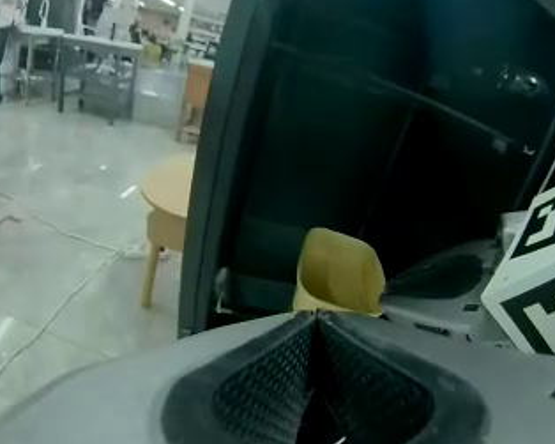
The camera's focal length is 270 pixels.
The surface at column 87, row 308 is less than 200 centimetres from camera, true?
yes

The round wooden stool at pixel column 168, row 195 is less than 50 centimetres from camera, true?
no

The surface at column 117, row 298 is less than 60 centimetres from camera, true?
no

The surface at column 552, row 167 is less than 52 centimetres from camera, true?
yes

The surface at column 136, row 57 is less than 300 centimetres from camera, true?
yes

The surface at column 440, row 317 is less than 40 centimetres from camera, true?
yes

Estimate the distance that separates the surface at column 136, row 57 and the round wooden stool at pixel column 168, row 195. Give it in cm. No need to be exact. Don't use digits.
two hundred twenty-nine centimetres

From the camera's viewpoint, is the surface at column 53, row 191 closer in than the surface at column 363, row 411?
no

